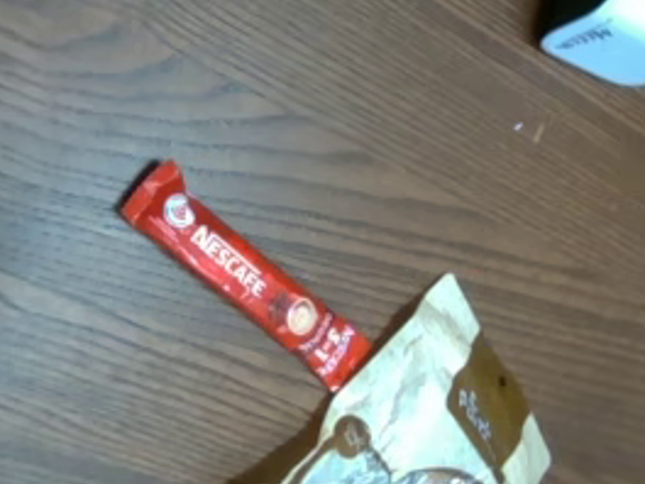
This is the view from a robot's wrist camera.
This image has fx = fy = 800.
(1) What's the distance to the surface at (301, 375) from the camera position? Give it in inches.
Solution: approximately 16 inches
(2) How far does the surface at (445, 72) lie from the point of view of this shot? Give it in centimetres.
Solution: approximately 45 centimetres
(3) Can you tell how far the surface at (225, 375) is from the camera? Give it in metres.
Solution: approximately 0.39 metres
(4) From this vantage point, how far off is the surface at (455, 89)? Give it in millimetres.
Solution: approximately 457 millimetres
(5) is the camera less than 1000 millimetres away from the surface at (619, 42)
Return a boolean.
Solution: true
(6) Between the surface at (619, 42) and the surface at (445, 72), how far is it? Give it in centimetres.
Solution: approximately 9 centimetres
